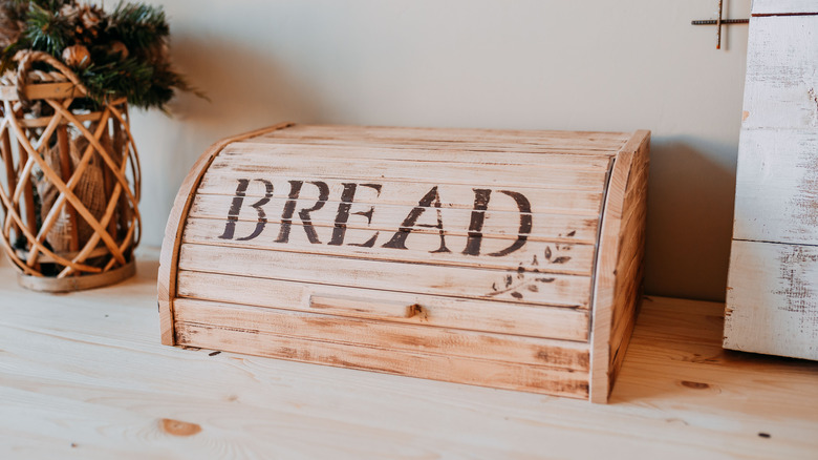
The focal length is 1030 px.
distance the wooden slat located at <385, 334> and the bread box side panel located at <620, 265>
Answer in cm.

20.6 centimeters.

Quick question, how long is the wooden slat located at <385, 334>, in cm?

35.1 centimeters.

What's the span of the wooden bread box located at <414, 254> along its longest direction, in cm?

41.3 centimeters.

